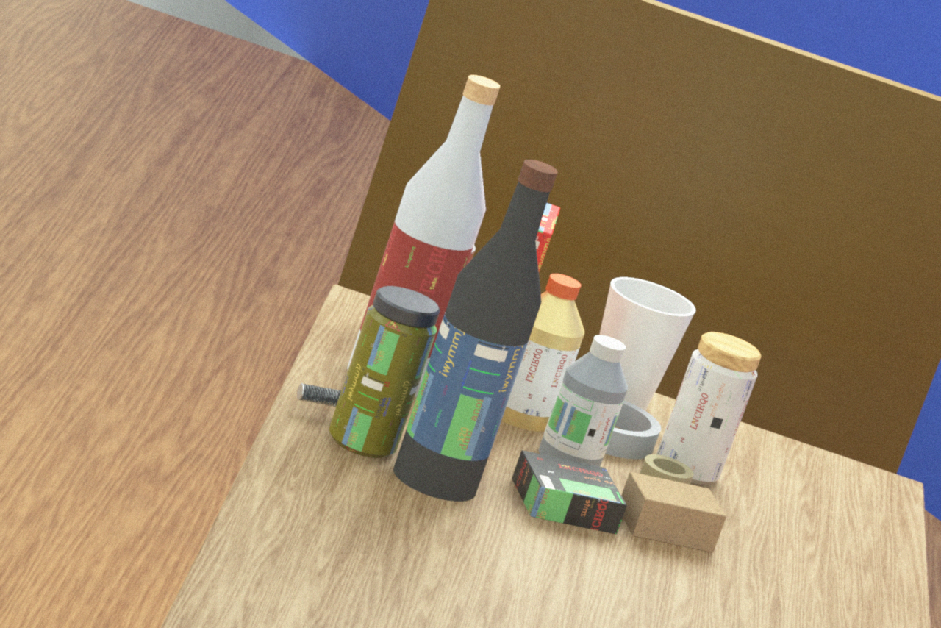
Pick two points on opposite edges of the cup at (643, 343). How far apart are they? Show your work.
Actual size ≈ 7.4 cm
Opposite edges: (602, 322), (671, 357)
Size in pixels = √((671 − 602)² + (357 − 322)²) = 77 px
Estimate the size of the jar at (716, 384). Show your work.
Actual size ≈ 12.7 cm
Opposite edges: (688, 465), (734, 337)
Size in pixels = √((734 − 688)² + (465 − 337)²) = 136 px
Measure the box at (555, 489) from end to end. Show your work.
Actual size ≈ 10.7 cm
Opposite edges: (512, 480), (625, 504)
Size in pixels = √((625 − 512)² + (504 − 480)²) = 116 px
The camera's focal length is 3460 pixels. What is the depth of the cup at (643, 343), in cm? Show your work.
Distance from the camera = focal length × actual size / size in pixels = 3460 × 7.4 / 77 = 332.5 cm
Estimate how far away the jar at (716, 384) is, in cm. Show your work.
Distance from the camera = focal length × actual size / size in pixels = 3460 × 12.7 / 136 = 323.1 cm
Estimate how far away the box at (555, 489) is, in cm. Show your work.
Distance from the camera = focal length × actual size / size in pixels = 3460 × 10.7 / 116 = 319.2 cm
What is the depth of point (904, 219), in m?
3.66
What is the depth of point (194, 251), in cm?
635.4
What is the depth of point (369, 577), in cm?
278.6
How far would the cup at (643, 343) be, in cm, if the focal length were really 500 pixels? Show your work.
Distance from the camera = focal length × actual size / size in pixels = 500 × 7.4 / 77 = 48.1 cm
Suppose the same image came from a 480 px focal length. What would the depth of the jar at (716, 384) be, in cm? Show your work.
Distance from the camera = focal length × actual size / size in pixels = 480 × 12.7 / 136 = 44.8 cm
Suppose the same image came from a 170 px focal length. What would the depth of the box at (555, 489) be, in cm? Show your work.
Distance from the camera = focal length × actual size / size in pixels = 170 × 10.7 / 116 = 15.7 cm
